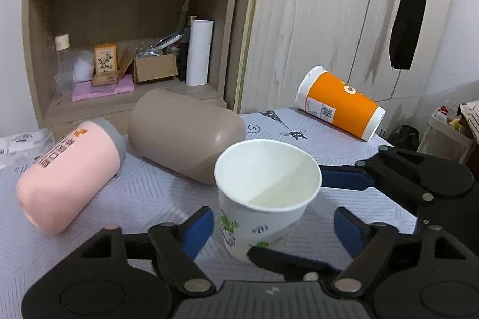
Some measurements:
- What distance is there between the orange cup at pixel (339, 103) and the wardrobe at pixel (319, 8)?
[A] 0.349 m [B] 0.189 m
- [A]
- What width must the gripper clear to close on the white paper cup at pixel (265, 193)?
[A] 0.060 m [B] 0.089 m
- [A]
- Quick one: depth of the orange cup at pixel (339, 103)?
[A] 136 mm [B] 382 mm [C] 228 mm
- [B]
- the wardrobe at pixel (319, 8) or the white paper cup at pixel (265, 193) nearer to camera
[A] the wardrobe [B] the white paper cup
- [B]
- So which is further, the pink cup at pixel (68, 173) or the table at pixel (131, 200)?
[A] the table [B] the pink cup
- [A]
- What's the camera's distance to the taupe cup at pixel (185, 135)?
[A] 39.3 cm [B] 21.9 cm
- [B]
